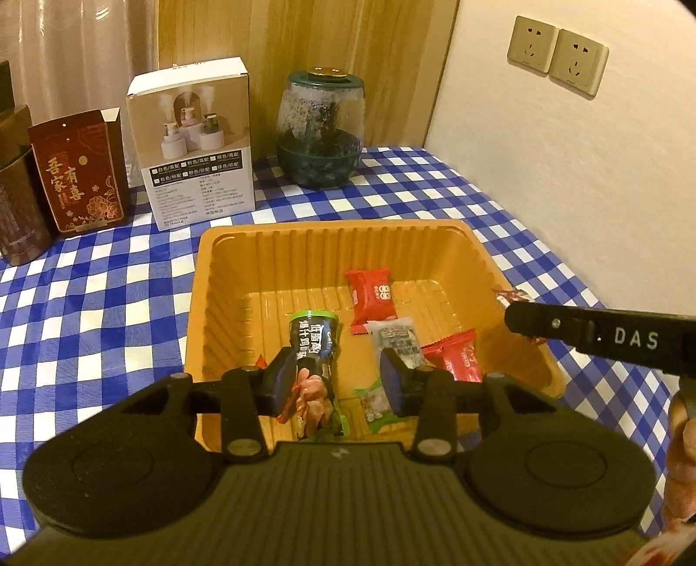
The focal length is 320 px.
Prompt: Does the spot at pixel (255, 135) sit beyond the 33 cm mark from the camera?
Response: yes

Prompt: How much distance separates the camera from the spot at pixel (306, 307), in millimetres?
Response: ~310 mm

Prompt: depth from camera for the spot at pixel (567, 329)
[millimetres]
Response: ~124 mm

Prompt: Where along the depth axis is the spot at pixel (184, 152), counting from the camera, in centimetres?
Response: ~31.1 cm

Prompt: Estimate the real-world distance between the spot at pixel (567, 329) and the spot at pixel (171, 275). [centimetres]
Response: ~35.0 cm

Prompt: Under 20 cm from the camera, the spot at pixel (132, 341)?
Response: no

